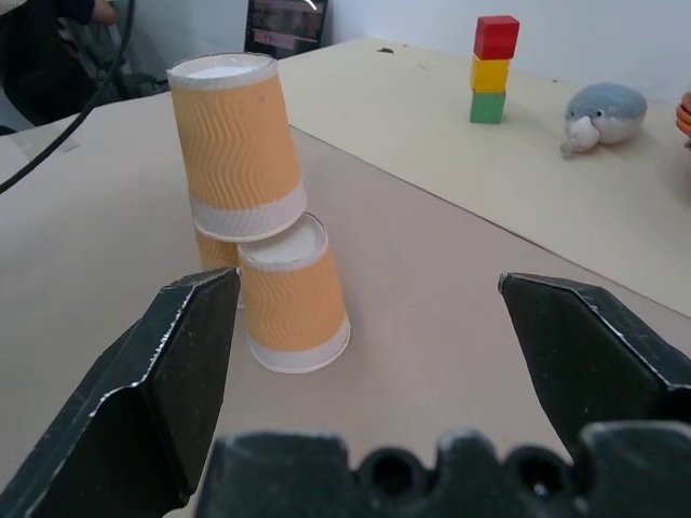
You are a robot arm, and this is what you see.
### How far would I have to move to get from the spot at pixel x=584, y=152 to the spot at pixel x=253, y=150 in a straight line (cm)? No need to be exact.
The 3D distance between the spot at pixel x=584, y=152 and the spot at pixel x=253, y=150 comes to 40 cm.

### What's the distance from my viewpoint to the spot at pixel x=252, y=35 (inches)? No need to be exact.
The spot at pixel x=252, y=35 appears at a camera distance of 44 in.

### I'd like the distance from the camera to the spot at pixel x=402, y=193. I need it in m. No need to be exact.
The spot at pixel x=402, y=193 sits 0.42 m from the camera.

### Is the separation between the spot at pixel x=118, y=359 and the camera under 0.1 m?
yes

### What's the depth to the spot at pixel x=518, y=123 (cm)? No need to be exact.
Relative to the camera, the spot at pixel x=518, y=123 sits at a depth of 53 cm.

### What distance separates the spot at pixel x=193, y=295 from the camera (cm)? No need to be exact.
Relative to the camera, the spot at pixel x=193, y=295 sits at a depth of 7 cm.

